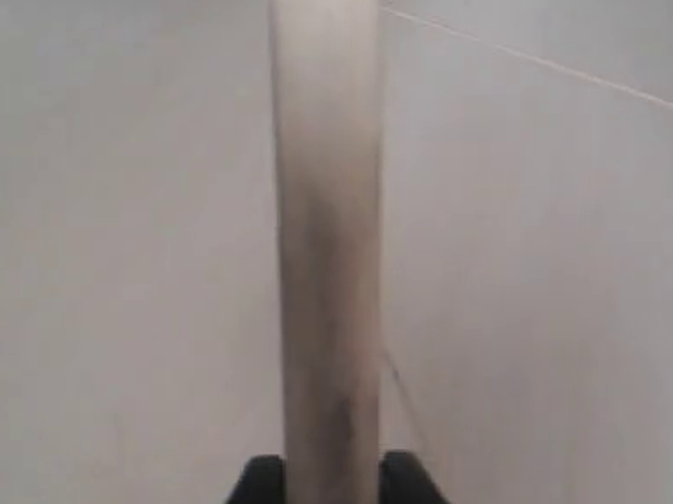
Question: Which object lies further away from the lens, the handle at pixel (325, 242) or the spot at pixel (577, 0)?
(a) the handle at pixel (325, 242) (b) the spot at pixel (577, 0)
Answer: b

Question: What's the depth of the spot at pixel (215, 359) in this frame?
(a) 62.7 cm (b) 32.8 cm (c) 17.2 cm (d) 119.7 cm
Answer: b

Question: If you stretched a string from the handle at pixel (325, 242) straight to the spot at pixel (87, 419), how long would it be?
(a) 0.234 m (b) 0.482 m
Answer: a

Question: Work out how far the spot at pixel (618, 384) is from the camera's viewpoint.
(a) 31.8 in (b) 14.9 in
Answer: b

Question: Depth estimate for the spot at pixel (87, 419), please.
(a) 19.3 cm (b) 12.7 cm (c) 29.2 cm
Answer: c

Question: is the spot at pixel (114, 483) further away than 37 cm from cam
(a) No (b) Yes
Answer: a

